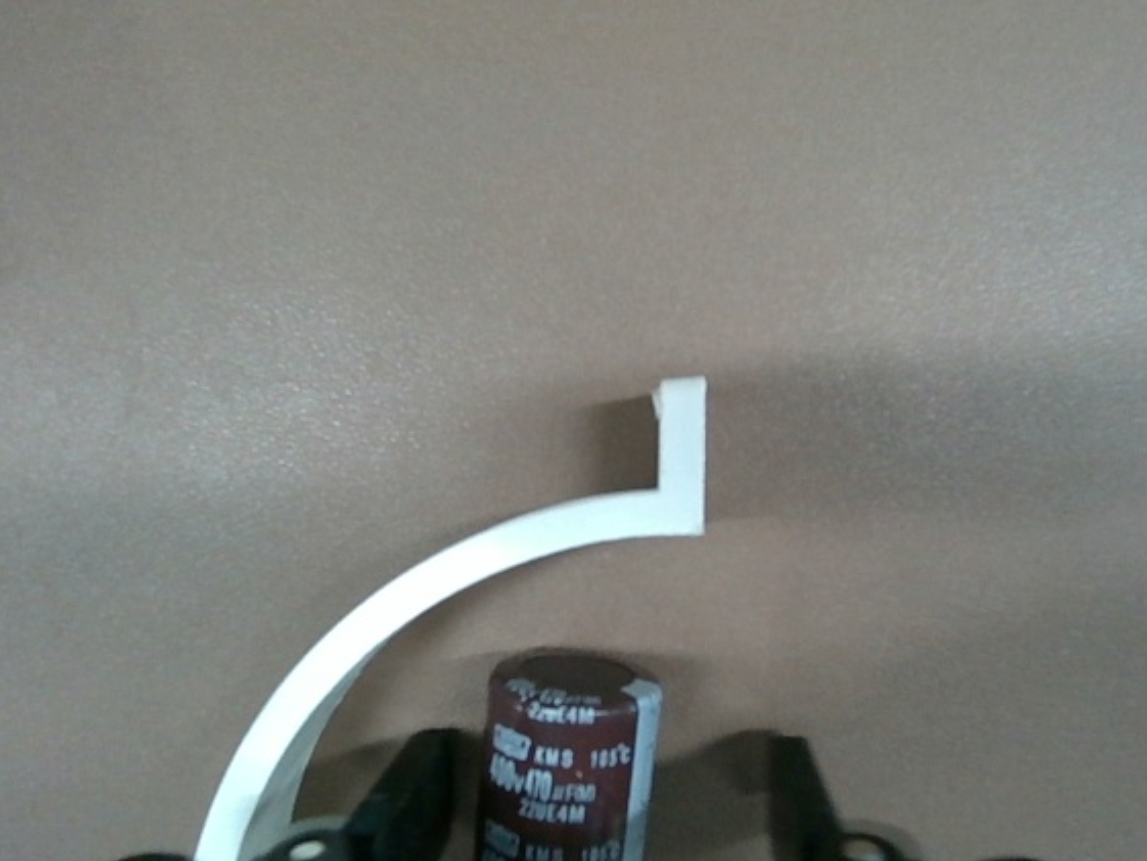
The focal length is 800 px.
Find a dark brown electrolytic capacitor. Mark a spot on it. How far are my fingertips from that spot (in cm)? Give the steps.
Where the fingertips would meet: at (609, 799), depth ≈ 16.4 cm
Dark brown electrolytic capacitor: at (565, 808), depth ≈ 12.6 cm
Ahead = object depth - fingertip depth = 12.6 - 16.4 = -3.8 cm
Right of the fingertips ≈ -0.5 cm
Down from the fingertips ≈ -1.3 cm
Distance = √(ahead² + right² + down²) = √((-3.8)² + (-0.5)² + (-1.3)²) = 4.0 cm
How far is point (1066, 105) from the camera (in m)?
0.147
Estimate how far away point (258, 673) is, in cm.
15.0
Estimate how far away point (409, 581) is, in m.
0.126
